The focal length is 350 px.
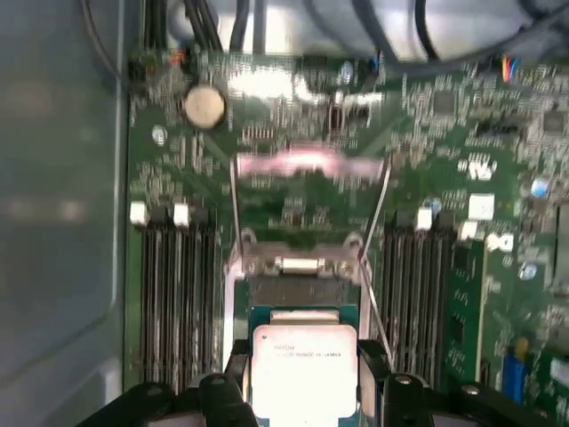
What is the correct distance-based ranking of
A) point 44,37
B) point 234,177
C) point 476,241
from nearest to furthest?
1. point 44,37
2. point 476,241
3. point 234,177

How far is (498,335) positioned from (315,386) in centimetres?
11.2

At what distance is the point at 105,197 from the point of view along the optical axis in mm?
168

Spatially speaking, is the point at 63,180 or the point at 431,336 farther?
the point at 431,336

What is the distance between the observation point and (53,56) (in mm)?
126

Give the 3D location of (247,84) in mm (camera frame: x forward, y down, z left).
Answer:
(183, -70, 18)

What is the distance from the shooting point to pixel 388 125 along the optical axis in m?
0.18

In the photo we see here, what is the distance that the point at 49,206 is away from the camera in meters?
0.13

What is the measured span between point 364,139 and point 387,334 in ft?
0.34

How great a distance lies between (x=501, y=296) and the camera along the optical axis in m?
0.19

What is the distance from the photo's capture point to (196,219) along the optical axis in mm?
168

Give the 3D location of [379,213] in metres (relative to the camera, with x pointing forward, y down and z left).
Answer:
(0.185, -0.002, -0.051)

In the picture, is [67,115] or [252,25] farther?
[252,25]

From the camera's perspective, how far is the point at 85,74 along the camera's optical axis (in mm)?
147

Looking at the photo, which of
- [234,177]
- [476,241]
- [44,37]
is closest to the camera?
[44,37]

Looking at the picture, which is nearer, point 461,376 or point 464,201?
point 461,376

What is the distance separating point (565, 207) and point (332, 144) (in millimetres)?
127

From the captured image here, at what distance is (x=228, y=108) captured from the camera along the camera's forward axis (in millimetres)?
183

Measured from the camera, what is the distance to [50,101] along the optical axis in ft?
0.41

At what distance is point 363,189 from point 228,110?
8.1 cm

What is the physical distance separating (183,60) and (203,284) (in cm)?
11.0

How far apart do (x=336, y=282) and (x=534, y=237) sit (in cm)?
10.9

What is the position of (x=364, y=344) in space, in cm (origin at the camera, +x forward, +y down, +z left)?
(14.2, 5.1, -3.3)
